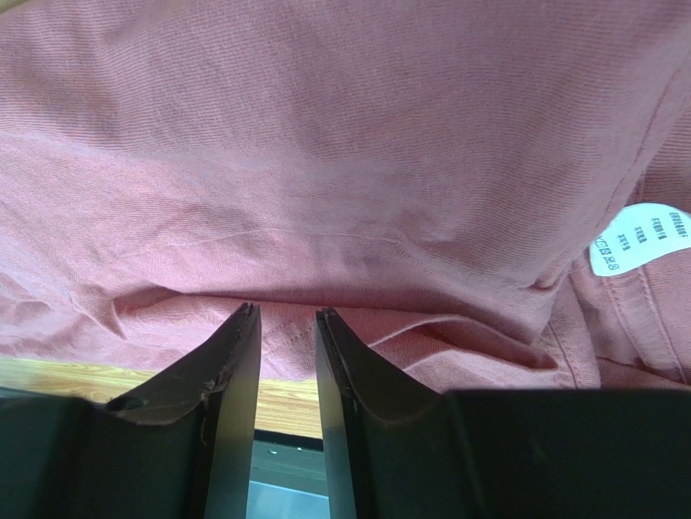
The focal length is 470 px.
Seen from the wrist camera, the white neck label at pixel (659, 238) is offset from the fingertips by 10.0 centimeters to the right.
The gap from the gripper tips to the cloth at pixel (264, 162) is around 5.0 centimeters.
